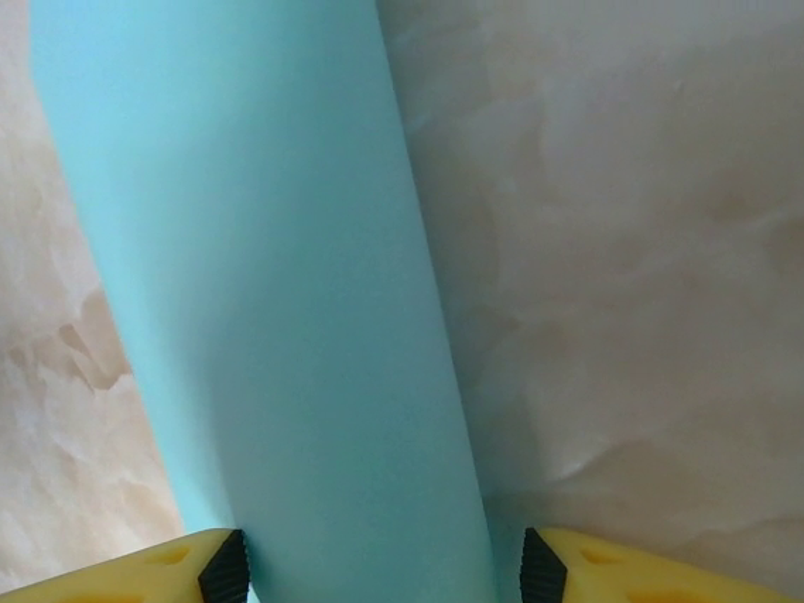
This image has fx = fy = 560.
the thin turquoise paper sheet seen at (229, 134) offset above or below gripper aim (wrist camera) (mm; use signs: + is down): -65
the thin turquoise paper sheet left-right relation to gripper: left
the thin turquoise paper sheet offset from the jaw tips along pointing direction (mm): 14
